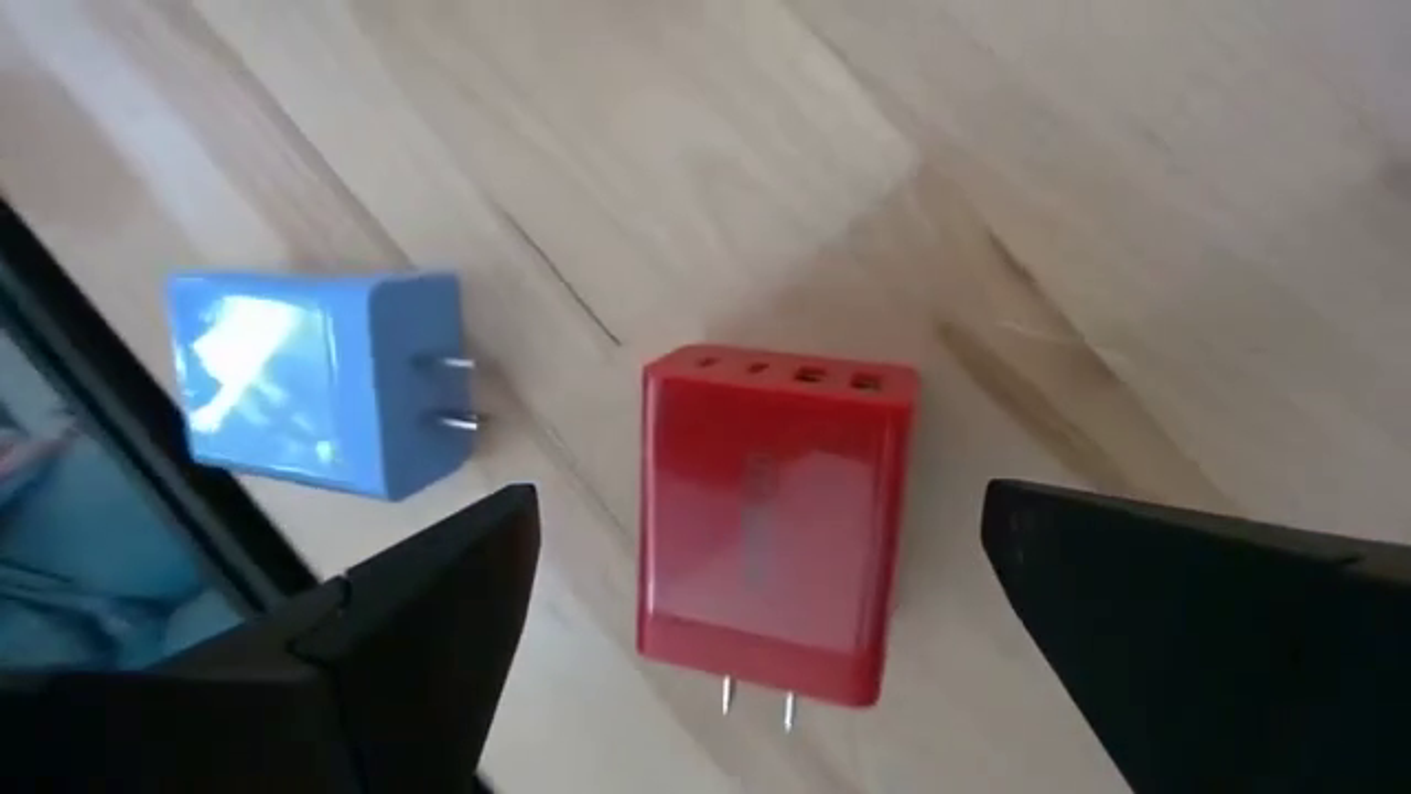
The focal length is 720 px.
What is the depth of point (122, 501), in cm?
21.2
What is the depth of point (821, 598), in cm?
11.7
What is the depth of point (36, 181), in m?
0.196
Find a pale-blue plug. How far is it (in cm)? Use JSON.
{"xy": [320, 413], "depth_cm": 14.5}
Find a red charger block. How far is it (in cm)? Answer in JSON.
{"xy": [777, 519], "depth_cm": 11.6}
